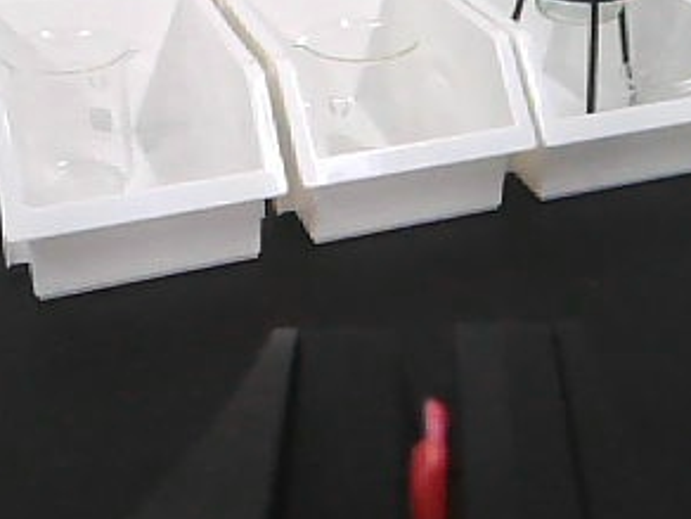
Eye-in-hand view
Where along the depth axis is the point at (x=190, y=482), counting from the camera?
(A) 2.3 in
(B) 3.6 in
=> B
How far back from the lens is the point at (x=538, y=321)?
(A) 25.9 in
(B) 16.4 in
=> A
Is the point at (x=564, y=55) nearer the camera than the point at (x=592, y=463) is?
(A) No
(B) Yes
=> A
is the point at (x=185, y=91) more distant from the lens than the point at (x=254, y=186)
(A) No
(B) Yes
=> B
